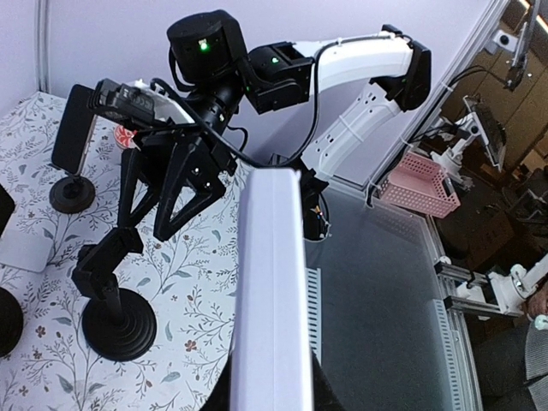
**The point at <457, 234> and the point at <497, 48>: which of them is farther from the lens?**
The point at <457, 234>, I'd say.

**What depth does the camera see the point at <425, 122> at?**
Its depth is about 654 millimetres.

**Where along the depth axis is the point at <370, 269>, counting from the camera?**
Roughly 626 millimetres.

**Tell me which of the point at <378, 16> and the point at <168, 347> is more distant from the lens.**
The point at <378, 16>, I'd say.

**How far into the scene is the point at <61, 319>, counting from the camera?**
Approximately 323 millimetres.

